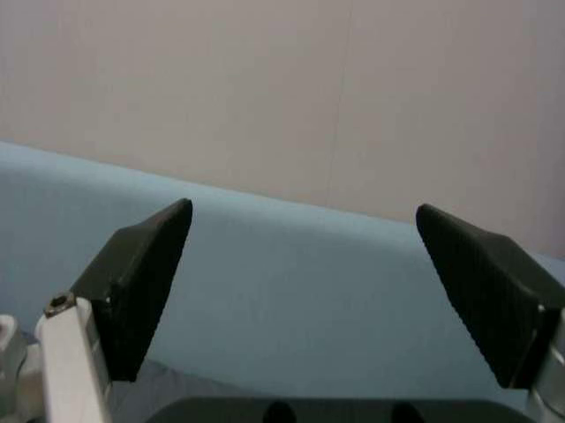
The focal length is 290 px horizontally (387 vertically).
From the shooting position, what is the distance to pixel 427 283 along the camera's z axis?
353mm

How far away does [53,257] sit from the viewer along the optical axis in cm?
38.9

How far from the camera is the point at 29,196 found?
14.95 inches

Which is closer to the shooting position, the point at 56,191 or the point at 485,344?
the point at 485,344

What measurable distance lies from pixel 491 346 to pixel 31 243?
1.650 feet

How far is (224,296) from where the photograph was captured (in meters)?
0.378

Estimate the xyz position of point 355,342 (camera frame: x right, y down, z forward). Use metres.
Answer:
(0.100, 0.128, 0.376)

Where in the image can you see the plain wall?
(264, 79)

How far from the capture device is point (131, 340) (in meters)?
0.080

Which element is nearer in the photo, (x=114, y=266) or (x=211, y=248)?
(x=114, y=266)

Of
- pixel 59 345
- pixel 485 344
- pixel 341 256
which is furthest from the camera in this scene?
pixel 341 256

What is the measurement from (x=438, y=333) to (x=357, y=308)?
10.7 centimetres

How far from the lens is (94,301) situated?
72 mm

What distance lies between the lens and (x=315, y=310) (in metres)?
0.372

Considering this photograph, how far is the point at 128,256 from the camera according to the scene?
0.084m

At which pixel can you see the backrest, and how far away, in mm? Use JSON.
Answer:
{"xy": [300, 291], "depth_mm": 369}

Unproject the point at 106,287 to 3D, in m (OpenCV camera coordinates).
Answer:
(-0.045, 0.015, 0.075)

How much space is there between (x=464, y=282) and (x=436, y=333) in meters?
0.318

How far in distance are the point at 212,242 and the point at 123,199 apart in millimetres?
124
